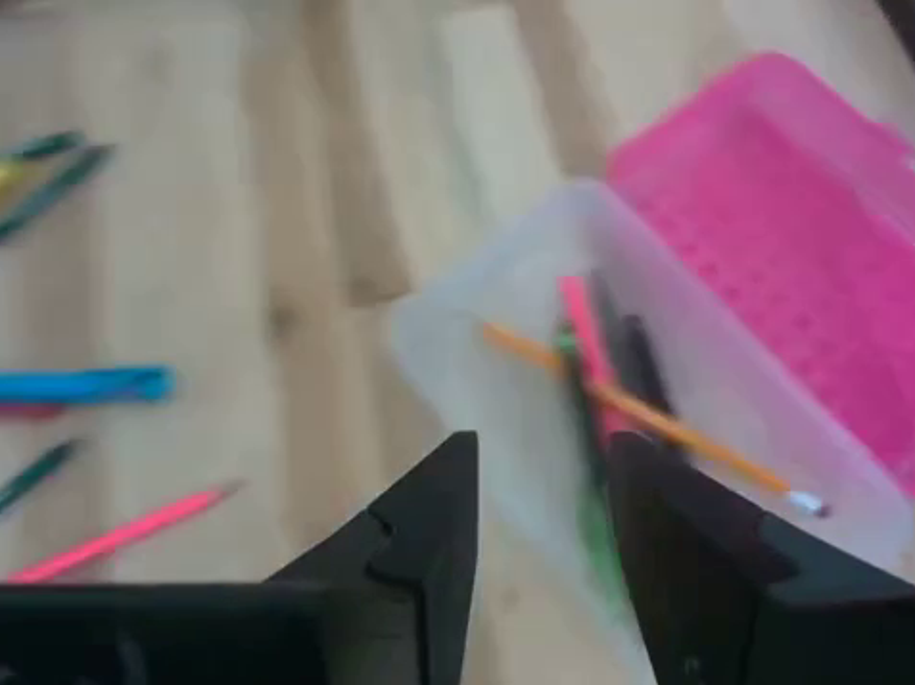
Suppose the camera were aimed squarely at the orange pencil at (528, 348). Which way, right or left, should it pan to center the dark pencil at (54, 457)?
Left.
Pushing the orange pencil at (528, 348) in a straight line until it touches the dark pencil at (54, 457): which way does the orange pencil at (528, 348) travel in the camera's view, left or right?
Left.
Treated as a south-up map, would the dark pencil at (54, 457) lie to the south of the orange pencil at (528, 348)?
No.
